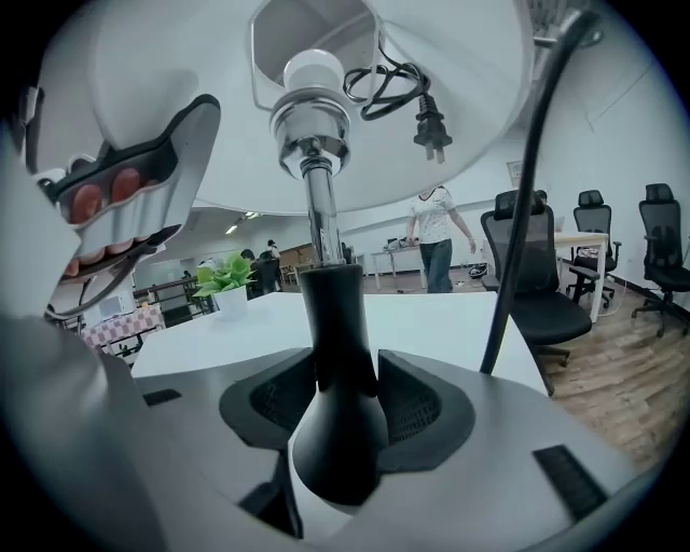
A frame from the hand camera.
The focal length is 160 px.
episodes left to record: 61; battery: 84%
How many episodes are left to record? 61 episodes
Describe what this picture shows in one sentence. A wide-angle view from a gripper shows its jaws around the black base of a table lamp on a white table, with office chairs, desks and people in the room behind.
How far is the surface at (x=422, y=219) from me, looking through this camera? 141 cm
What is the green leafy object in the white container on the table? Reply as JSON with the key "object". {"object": "potted plant"}
what is distance of the surface at (x=443, y=358) to the camera 17 cm
How far from the camera would you say the walking person at (x=438, y=233) is? 133 cm
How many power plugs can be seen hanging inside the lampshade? There is one power plug hanging there.
